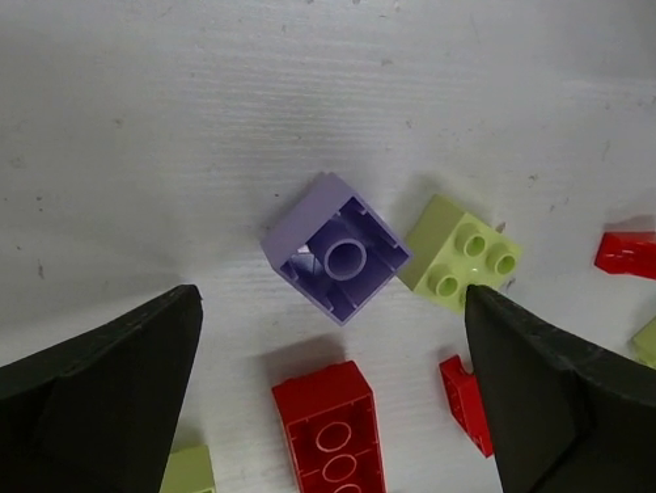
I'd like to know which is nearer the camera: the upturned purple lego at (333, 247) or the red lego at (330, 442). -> The upturned purple lego is nearer the lens.
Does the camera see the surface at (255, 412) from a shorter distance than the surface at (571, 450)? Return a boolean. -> False
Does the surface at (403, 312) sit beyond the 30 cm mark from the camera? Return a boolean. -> False
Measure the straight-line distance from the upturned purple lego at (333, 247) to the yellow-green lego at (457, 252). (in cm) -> Just about 4.5 cm.
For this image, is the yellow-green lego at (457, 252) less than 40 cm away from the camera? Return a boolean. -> True
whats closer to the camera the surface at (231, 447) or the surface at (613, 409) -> I'd say the surface at (613, 409).
